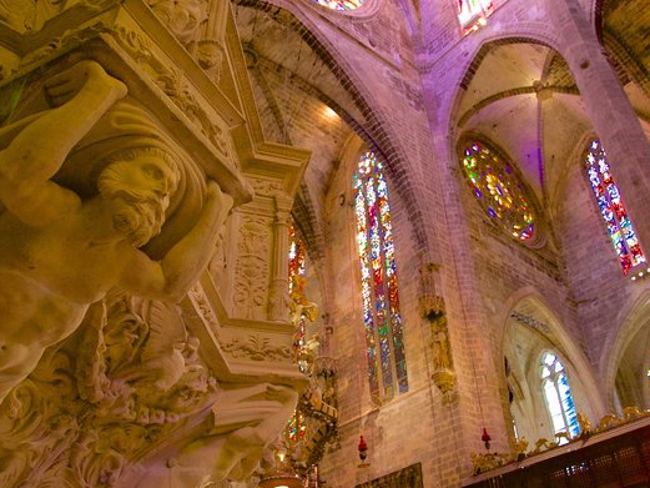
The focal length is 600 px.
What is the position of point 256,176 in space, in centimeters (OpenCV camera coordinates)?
(-39, -39, 353)

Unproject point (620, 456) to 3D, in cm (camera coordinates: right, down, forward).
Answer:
(444, 318, 858)

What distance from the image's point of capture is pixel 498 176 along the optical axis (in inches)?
713

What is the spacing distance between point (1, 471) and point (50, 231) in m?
0.87

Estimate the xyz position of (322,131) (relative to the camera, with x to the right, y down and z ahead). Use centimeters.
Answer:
(-2, -326, 1762)

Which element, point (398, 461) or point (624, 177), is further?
point (398, 461)

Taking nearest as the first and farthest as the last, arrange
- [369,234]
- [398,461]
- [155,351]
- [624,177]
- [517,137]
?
[155,351] → [624,177] → [398,461] → [369,234] → [517,137]

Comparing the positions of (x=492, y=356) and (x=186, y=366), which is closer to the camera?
(x=186, y=366)

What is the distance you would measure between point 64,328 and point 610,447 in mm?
9202

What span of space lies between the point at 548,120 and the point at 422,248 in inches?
306

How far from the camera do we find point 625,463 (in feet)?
27.8

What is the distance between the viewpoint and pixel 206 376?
246 centimetres

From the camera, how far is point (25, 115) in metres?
1.66

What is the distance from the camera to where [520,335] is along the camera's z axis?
56.5 ft

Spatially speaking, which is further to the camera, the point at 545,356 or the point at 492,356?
the point at 545,356

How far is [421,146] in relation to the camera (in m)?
15.0

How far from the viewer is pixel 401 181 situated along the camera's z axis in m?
13.8

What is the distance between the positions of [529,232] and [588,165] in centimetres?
284

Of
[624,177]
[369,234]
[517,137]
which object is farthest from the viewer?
[517,137]

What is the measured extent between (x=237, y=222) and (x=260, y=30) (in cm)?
1292

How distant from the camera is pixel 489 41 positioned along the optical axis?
595 inches

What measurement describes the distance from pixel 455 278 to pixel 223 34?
34.6ft

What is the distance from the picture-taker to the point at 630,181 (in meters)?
9.56
